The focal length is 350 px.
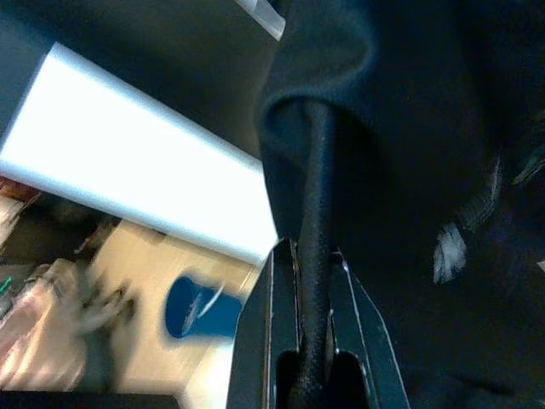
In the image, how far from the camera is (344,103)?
0.304 feet

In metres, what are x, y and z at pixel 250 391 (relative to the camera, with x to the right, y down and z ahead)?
(-0.004, 0.035, 0.064)

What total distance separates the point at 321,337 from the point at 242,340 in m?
0.02

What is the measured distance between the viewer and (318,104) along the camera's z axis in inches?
3.63

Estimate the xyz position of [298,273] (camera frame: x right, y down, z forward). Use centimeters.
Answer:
(0.6, 1.6, 7.9)

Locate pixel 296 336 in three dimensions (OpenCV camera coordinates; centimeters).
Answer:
(0.5, 2.6, 6.8)

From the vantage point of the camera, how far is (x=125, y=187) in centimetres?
96.1

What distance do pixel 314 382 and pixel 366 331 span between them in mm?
15

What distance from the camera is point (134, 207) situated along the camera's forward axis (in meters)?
0.99

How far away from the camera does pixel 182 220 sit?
1059 mm

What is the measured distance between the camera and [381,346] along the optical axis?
0.222 ft

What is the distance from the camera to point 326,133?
0.09 meters

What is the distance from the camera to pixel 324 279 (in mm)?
76

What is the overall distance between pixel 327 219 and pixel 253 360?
0.114 ft

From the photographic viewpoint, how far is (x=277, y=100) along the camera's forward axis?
0.322ft
